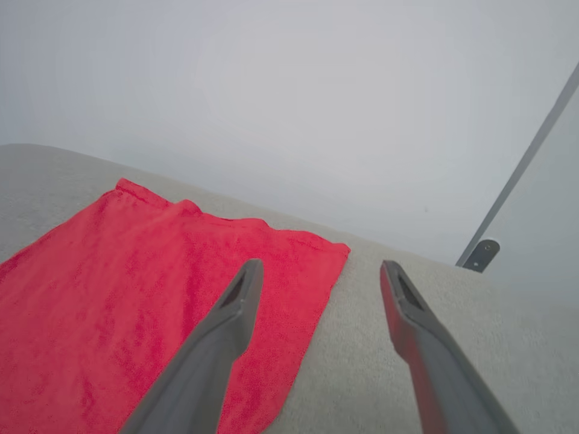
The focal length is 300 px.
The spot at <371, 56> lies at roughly 17.2 inches from the camera.
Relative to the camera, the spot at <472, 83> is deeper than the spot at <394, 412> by 7.2 inches.
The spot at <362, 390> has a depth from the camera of 9.3 inches.
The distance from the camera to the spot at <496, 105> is 16.2 inches.
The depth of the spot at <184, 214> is 15.4 inches.
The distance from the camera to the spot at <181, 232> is 14.2 inches.
